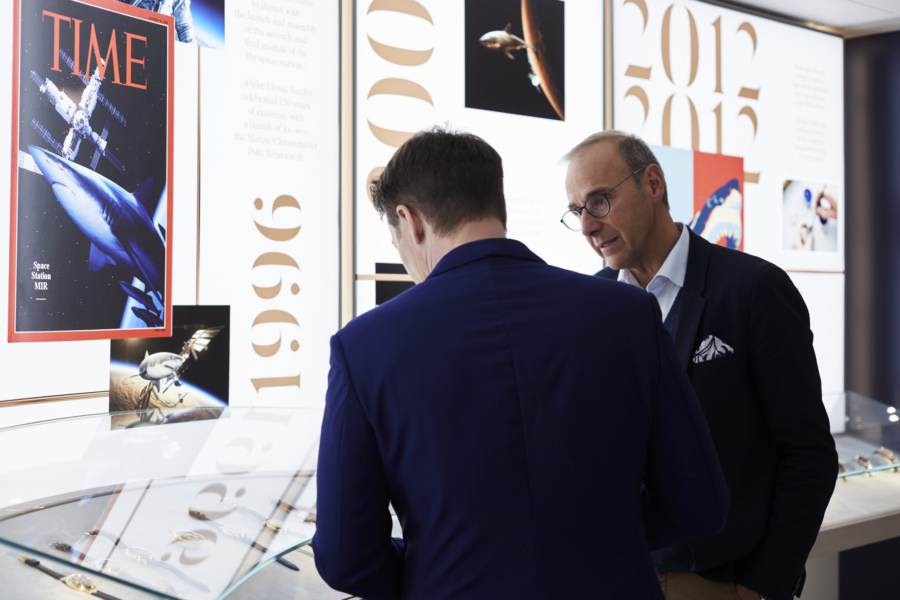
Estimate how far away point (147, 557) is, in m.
1.03
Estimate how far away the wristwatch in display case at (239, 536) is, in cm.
115.6
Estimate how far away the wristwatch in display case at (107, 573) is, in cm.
97.9
